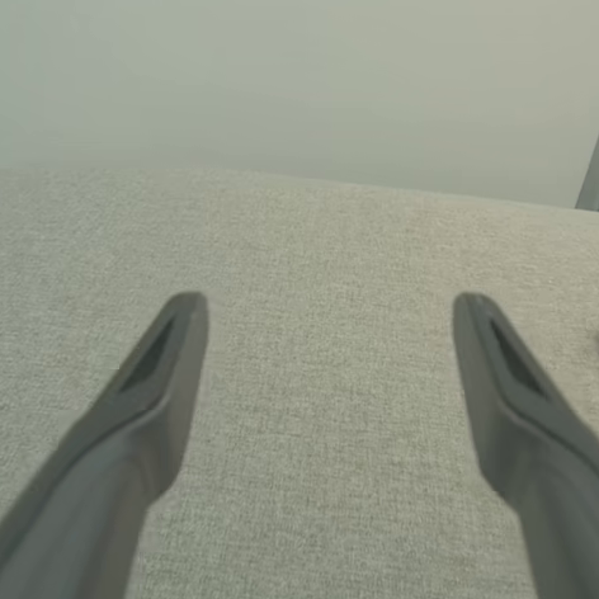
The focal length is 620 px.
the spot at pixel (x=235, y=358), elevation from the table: 0 mm
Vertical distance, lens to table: 203 mm
